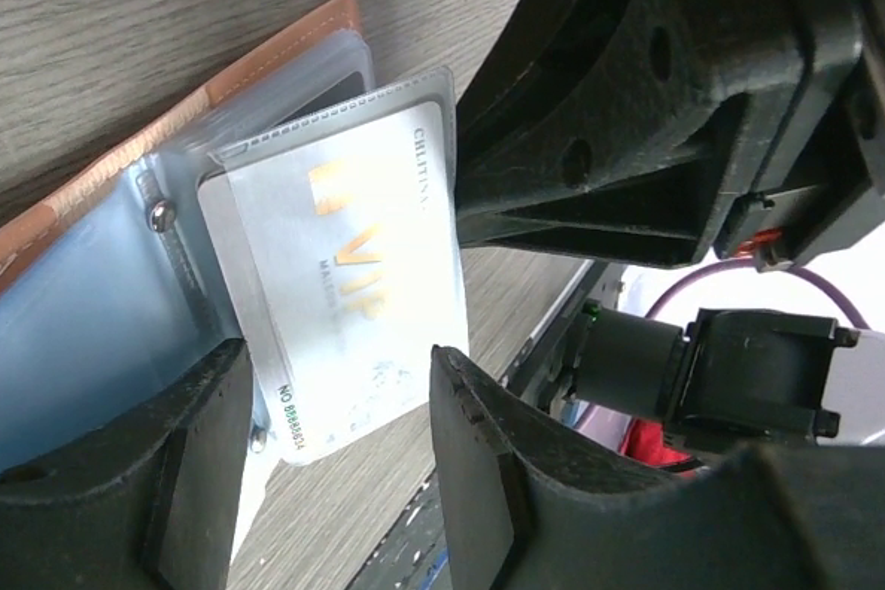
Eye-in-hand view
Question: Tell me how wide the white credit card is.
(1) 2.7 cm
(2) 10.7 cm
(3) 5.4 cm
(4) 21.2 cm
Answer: (3) 5.4 cm

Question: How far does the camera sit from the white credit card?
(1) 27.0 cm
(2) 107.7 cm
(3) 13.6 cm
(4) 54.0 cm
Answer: (3) 13.6 cm

